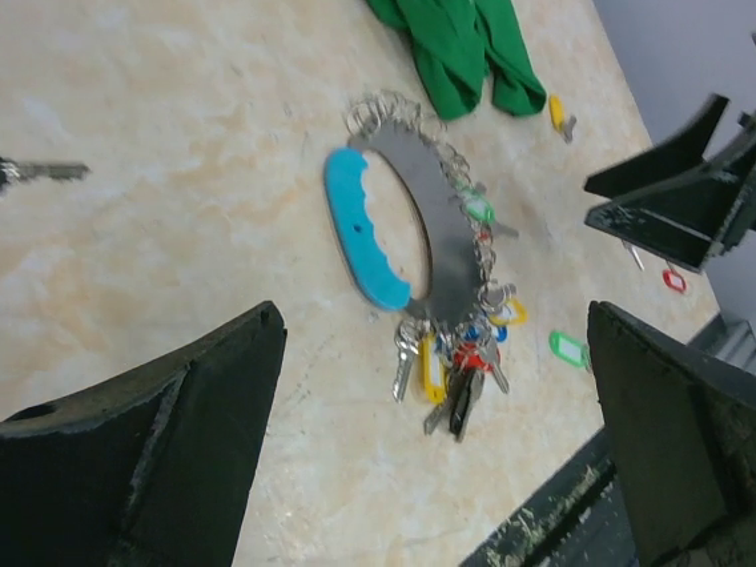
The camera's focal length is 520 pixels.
Which side, left or right, should the arm veer to deliberately nudge the green-tagged key seen at (x=572, y=350)?

right

A curtain drawn across the picture starting from the left side would cover which first, the blue segment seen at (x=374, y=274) or the green-tagged key seen at (x=572, y=350)?

the blue segment

